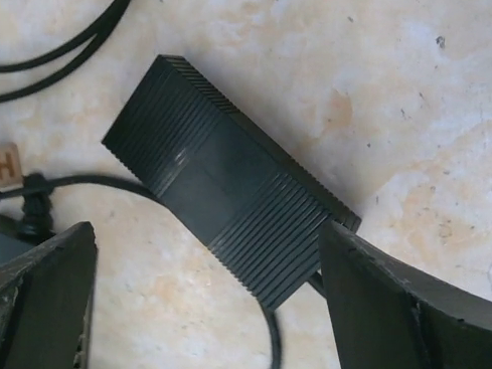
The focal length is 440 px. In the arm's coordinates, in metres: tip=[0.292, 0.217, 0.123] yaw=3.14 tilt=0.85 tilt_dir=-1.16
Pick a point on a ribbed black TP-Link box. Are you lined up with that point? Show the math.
Ribbed black TP-Link box: at (228, 181)
Going straight down, the gripper lands at: (275, 193)
Offset right in the image: about -0.026 m
Offset up in the image: about 0.005 m
Image right, in the arm's axes = (cos(yaw), sin(yaw)) = (cos(3.14), sin(3.14)) = (-1.000, 0.002)
Image up, in the arm's axes = (-sin(yaw), cos(yaw)) = (-0.002, -1.000)
Move = offset right * image right + offset up * image up = -0.026 * (-1.000, 0.002) + 0.005 * (-0.002, -1.000) = (0.026, -0.005) m
New position = tip + move = (0.292, 0.217) + (0.026, -0.005) = (0.318, 0.212) m
Length of the move = sqrt(0.026^2 + (-0.005)^2) = 0.026 m
Lined up (within 0.02 m)? 0.026 >= 0.02, so no
